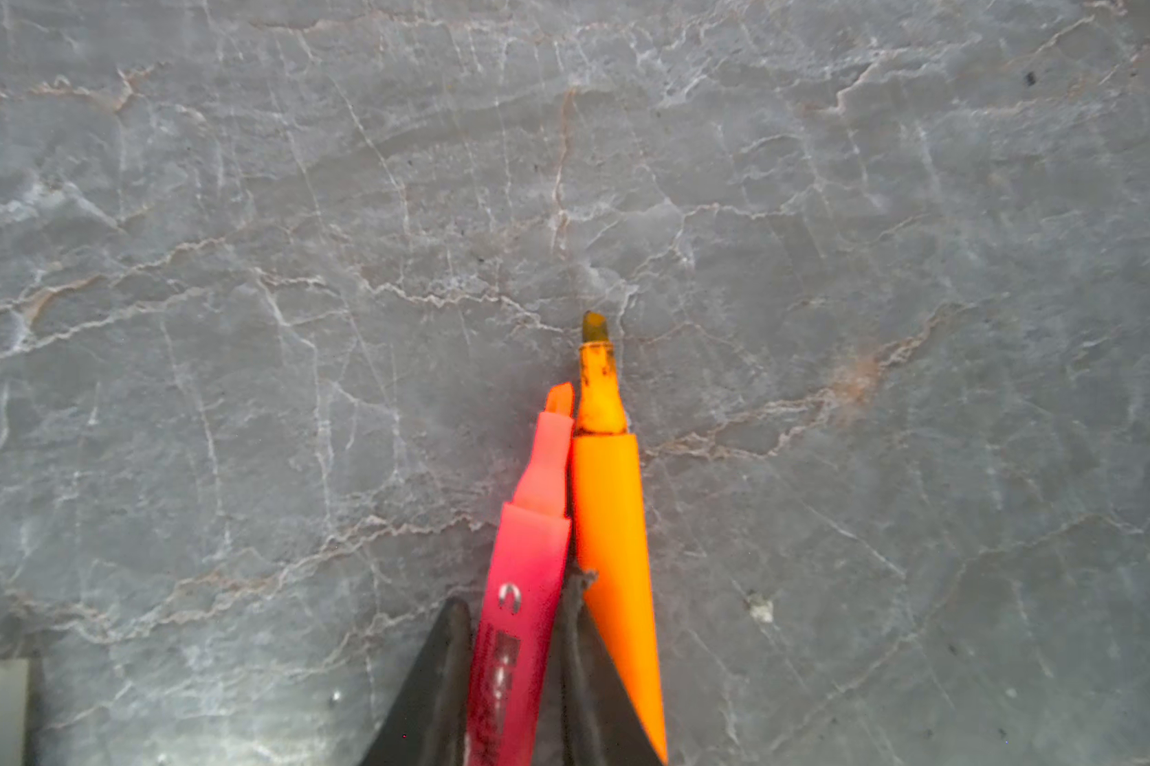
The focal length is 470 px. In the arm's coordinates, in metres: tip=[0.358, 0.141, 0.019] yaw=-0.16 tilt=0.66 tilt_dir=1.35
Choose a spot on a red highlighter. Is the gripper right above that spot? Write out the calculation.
Red highlighter: pixel (511, 648)
Going straight down, the gripper lands at: (506, 625)
Gap right in the image ≈ 0.000 m
Gap up in the image ≈ -0.003 m
Image right, in the arm's axes = (cos(yaw), sin(yaw)) = (cos(-0.16), sin(-0.16)) = (0.987, -0.159)
Image up, in the arm's axes = (-sin(yaw), cos(yaw)) = (0.159, 0.987)
Move = gap right × image right + gap up × image up = 0.000 × (0.987, -0.159) + (-0.003) × (0.159, 0.987) = (0.000, -0.003) m
Target = tip + move = (0.358, 0.141) + (0.000, -0.003) = (0.358, 0.138) m
Distance to move = √(0.000² + (-0.003)²) = 0.003 m
Lined up (within 0.02 m)? 0.003 < 0.02, so yes
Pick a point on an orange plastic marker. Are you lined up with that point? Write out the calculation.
Orange plastic marker: pixel (607, 468)
Going straight down, the gripper lands at: (506, 625)
Gap right in the image ≈ 0.021 m
Gap up in the image ≈ 0.029 m
Image right, in the arm's axes = (cos(yaw), sin(yaw)) = (cos(-0.16), sin(-0.16)) = (0.987, -0.159)
Image up, in the arm's axes = (-sin(yaw), cos(yaw)) = (0.159, 0.987)
Move = gap right × image right + gap up × image up = 0.021 × (0.987, -0.159) + 0.029 × (0.159, 0.987) = (0.025, 0.025) m
Target = tip + move = (0.358, 0.141) + (0.025, 0.025) = (0.383, 0.166) m
Distance to move = √(0.025² + 0.025²) = 0.035 m
Lined up (within 0.02 m)? 0.035 ≥ 0.02, so no
